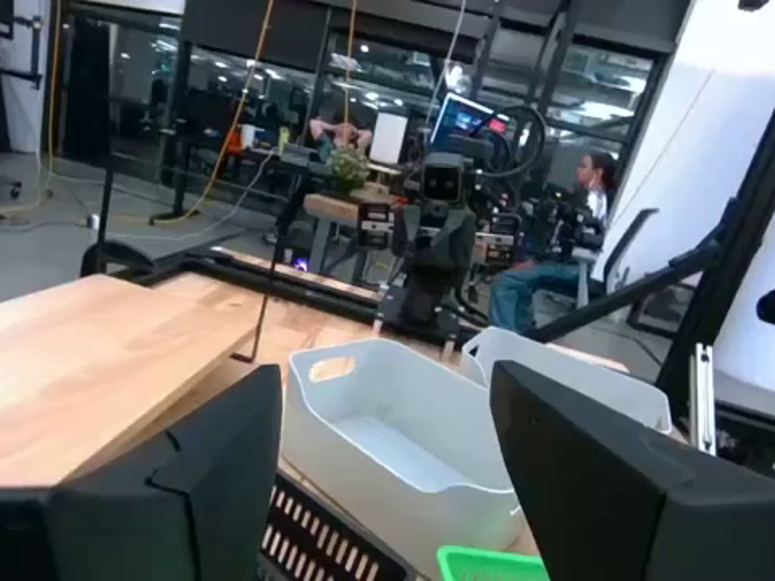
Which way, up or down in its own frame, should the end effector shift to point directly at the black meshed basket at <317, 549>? down
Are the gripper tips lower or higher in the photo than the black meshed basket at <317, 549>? higher
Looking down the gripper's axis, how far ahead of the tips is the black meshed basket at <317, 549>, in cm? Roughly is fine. 13 centimeters
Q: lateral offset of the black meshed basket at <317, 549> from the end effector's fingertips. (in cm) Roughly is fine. left by 2 centimeters
